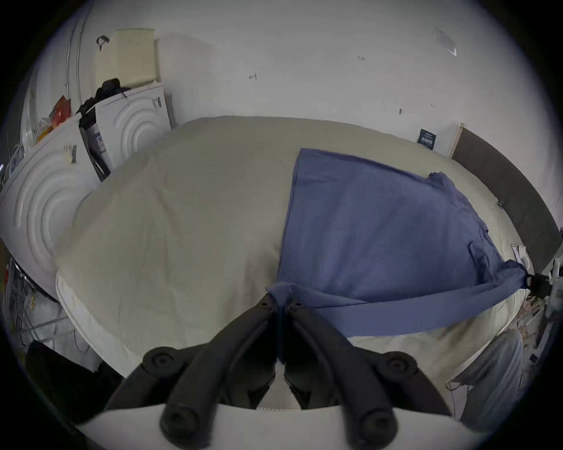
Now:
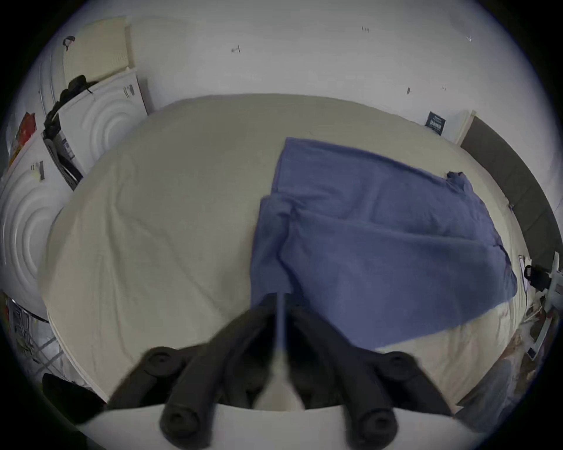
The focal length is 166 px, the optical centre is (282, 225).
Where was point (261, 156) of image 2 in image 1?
[283, 159]
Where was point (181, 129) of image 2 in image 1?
[213, 139]
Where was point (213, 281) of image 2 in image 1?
[259, 222]
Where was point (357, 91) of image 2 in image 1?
[355, 115]
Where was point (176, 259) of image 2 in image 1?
[229, 212]
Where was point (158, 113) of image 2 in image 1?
[183, 126]
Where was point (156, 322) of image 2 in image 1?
[209, 250]
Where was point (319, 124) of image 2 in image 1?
[324, 141]
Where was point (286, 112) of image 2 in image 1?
[297, 132]
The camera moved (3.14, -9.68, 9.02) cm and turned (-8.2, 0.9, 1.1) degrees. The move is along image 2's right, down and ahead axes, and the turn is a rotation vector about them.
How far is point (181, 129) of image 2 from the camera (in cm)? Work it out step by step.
In image 1: (213, 139)
Lens distortion: too large to triangulate
Depth: about 37.9 cm
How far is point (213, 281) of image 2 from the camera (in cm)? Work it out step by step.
In image 1: (259, 222)
Lens distortion: too large to triangulate
Depth: about 15.5 cm
